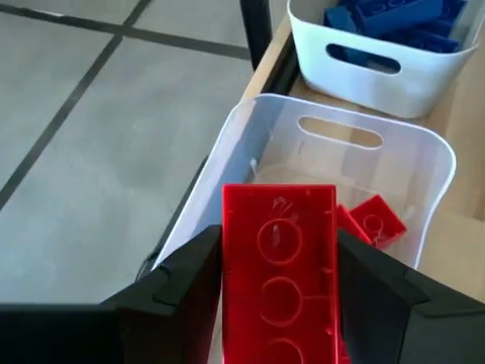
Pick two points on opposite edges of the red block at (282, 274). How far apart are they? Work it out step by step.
Actual span: about 3.1 cm
Edge pixels: (222, 274), (337, 274)
Span in the image = 337 - 222 = 115 px
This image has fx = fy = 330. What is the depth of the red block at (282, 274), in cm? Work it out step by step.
Depth = focal length * actual span / span in the image = 330 * 3.1 / 115 = 8.9 cm
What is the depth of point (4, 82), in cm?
182.8
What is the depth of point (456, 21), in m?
0.288
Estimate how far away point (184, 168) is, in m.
1.325
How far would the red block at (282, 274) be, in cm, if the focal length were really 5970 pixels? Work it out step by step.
Depth = focal length * actual span / span in the image = 5970 * 3.1 / 115 = 160.9 cm
